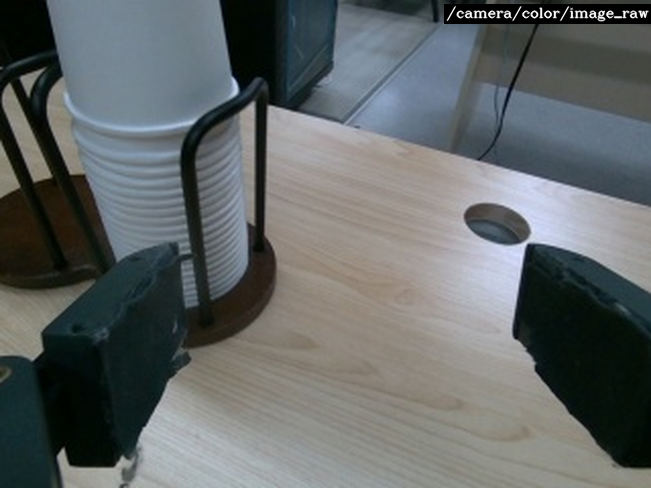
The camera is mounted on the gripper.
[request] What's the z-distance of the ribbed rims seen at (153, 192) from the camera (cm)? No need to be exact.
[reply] It's roughly 19 cm from the lens.
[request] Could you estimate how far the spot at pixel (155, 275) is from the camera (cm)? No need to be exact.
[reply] About 8 cm from the camera.
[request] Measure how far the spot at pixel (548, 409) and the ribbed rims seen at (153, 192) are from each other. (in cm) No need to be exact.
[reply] It's about 22 cm.
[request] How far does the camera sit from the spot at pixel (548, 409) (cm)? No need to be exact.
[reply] Close to 23 cm.
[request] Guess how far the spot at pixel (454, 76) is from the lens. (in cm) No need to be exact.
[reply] Around 226 cm.
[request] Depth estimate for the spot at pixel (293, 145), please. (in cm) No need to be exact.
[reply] It's roughly 40 cm from the lens.
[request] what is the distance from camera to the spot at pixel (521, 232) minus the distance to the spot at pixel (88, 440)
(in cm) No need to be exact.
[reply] About 27 cm further away.
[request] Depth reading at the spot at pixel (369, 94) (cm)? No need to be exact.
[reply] Roughly 204 cm.
